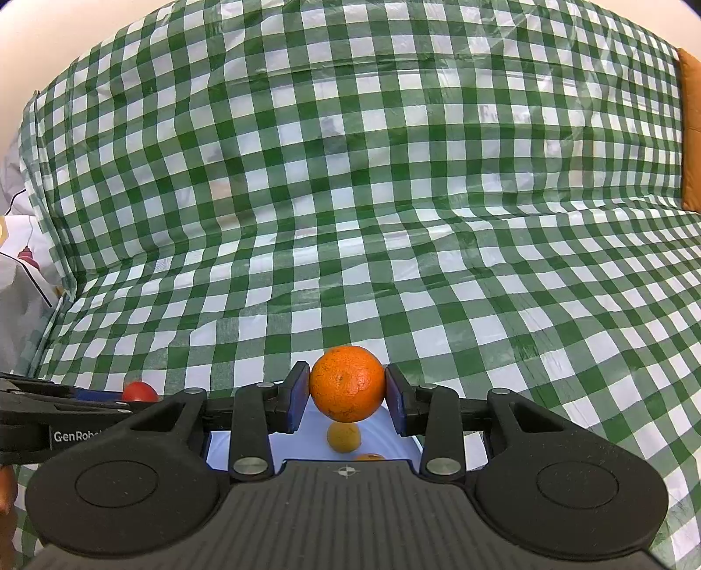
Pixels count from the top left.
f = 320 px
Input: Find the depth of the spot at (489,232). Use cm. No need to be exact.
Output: Approx. 41 cm.
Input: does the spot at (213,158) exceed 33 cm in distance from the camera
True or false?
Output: True.
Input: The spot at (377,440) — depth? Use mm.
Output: Approx. 238 mm.
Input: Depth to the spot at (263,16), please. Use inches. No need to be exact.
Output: Approx. 13 in.
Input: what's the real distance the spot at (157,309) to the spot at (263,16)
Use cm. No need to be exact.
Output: Approx. 45 cm.
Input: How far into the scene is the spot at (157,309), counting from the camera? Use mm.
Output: Approx. 399 mm.
